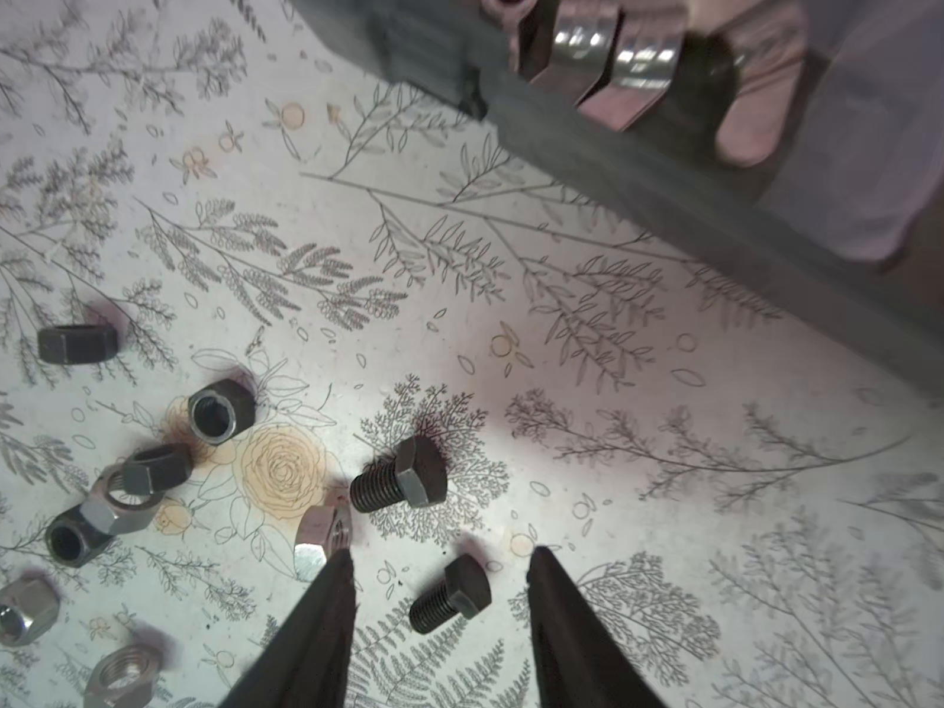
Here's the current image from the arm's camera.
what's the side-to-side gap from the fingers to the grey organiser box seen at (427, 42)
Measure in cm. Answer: left by 0.2 centimeters
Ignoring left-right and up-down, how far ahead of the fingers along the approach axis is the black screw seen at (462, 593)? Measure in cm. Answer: 2.6 centimeters
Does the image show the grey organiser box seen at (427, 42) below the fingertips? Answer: no
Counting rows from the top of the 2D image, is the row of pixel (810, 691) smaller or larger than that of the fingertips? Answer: larger
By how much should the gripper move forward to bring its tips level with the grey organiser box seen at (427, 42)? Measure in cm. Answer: 4.9 centimeters
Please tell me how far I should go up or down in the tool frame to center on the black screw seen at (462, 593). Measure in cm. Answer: down by 4.7 centimeters
